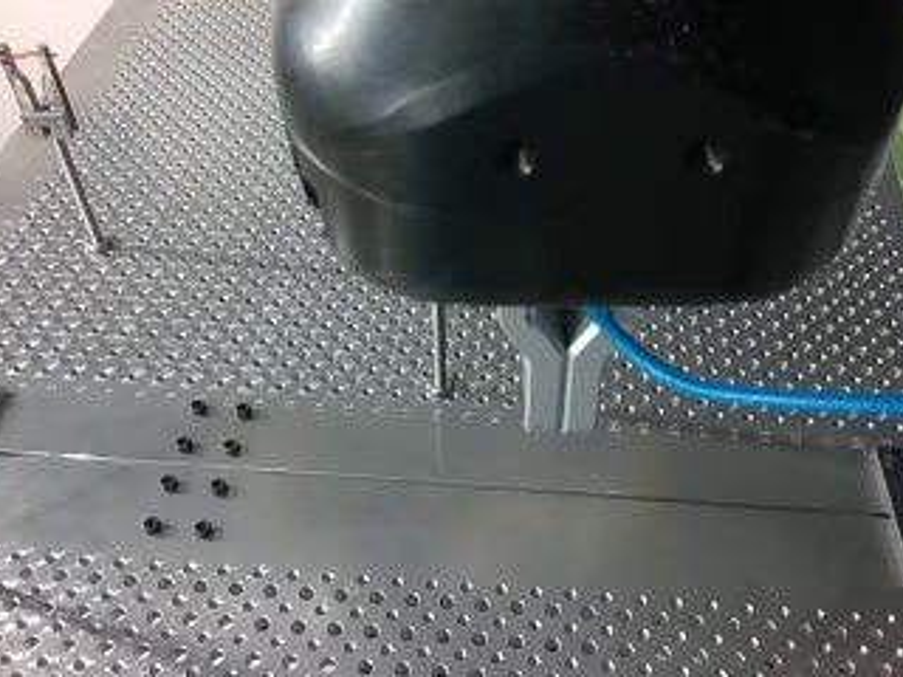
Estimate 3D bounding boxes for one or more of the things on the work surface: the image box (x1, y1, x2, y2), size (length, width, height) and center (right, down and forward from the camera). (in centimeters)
- metal post: [429, 302, 452, 398]; [1.5, 1.3, 6.8]; [-0.7, 1.1, 56.8] cm

